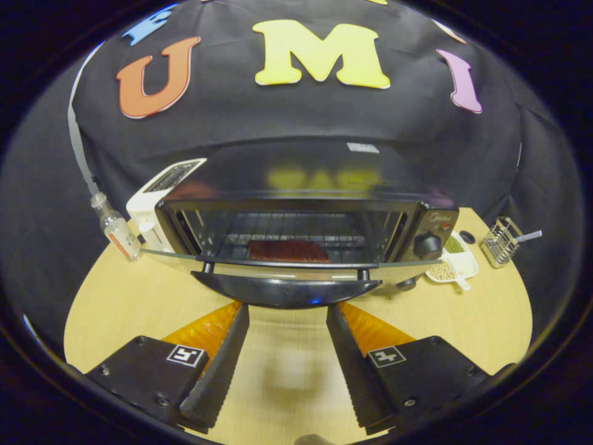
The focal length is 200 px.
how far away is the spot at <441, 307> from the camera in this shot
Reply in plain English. The z-distance from the camera to the spot at <441, 307> is 9.5 inches.
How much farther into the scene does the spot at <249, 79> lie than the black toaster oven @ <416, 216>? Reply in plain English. Relative to the camera, the spot at <249, 79> is deeper than the black toaster oven @ <416, 216> by 7.3 inches.
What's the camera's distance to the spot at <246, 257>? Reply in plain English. The spot at <246, 257> sits 11.5 inches from the camera.
